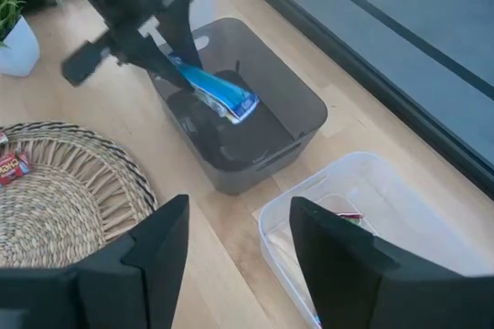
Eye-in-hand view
How far should the end effector advance along its axis to be level with the dark grey bin seen at (272, 128)?
289 mm
left/right distance from the fingertips to the dark grey bin seen at (272, 128)
70 mm to the right
